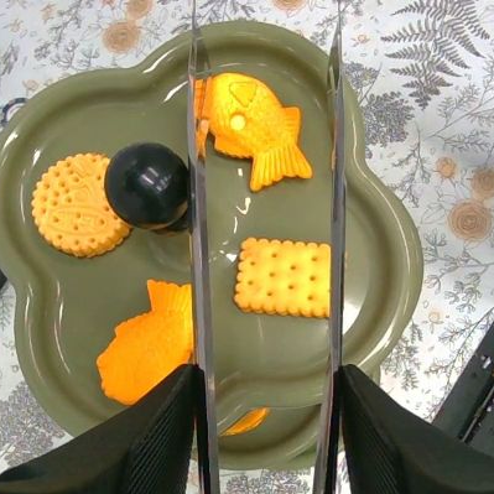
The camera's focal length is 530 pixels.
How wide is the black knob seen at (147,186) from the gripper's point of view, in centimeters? ~2.7 centimeters
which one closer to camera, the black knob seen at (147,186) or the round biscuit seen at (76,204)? the black knob
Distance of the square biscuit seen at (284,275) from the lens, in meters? ~0.234 meters
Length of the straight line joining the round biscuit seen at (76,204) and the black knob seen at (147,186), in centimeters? ~8.5 centimeters
